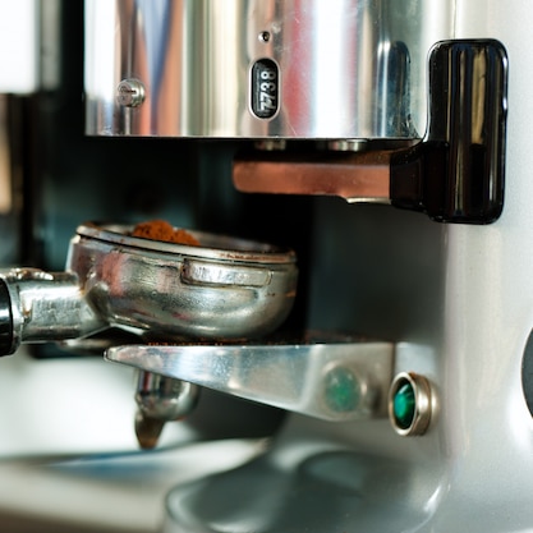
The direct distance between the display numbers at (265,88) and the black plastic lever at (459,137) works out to 6.3 cm.
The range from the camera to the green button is 60.1 cm.
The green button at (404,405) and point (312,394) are 3.2 cm apart.
